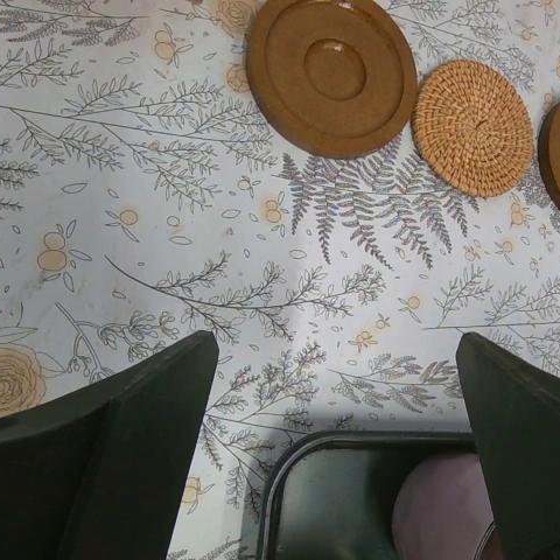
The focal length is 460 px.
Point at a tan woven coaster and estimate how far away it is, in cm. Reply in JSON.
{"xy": [473, 121], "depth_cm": 31.7}
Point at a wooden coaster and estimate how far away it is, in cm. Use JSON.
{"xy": [333, 72], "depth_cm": 28.1}
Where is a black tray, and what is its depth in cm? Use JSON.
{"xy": [335, 484], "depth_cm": 26.9}
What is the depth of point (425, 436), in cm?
26.9
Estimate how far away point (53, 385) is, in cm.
22.3
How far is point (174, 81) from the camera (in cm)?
25.2
